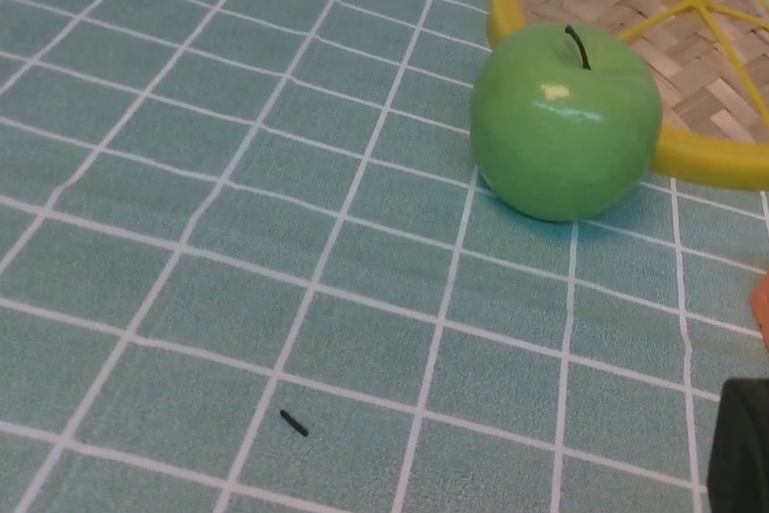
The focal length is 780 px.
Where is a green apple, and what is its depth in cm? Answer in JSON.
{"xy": [565, 94], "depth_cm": 29.8}
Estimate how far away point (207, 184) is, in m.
0.306
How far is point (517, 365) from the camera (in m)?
0.281
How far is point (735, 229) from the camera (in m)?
0.375
